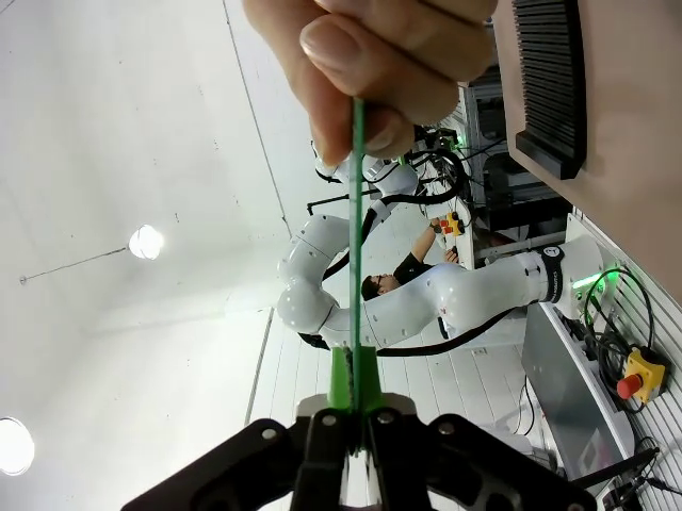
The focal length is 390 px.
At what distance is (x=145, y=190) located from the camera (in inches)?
190.82

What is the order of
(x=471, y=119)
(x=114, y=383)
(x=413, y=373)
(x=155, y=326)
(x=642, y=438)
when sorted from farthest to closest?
(x=155, y=326)
(x=114, y=383)
(x=413, y=373)
(x=471, y=119)
(x=642, y=438)

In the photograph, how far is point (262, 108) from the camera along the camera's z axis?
14.203 feet

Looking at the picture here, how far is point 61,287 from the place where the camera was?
13.053 feet

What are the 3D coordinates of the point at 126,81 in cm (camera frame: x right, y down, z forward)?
(-278.2, -236.5, 397.1)

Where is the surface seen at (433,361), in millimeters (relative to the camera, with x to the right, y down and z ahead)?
(782, 832, 3155)

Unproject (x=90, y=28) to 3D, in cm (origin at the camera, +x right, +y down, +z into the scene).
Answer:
(-325.8, -306.0, 345.6)

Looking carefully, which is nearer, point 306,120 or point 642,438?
point 642,438

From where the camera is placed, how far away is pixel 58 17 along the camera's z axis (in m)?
3.255

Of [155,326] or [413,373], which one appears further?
[155,326]

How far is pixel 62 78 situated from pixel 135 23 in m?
1.383

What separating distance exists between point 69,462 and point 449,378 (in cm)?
355.4

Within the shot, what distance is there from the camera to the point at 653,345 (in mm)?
541

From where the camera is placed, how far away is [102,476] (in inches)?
96.04

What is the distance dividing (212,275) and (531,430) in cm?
452.9

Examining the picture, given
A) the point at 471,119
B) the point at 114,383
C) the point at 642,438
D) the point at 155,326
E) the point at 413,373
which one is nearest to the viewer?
the point at 642,438

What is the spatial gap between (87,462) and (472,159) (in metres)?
3.796

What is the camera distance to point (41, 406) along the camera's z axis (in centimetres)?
315.2

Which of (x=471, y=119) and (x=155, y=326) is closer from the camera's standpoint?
(x=471, y=119)

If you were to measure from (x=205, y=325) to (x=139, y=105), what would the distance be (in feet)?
9.701

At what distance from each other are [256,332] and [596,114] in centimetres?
375.9

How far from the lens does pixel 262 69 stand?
13.278 ft

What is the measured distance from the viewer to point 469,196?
1.799 meters
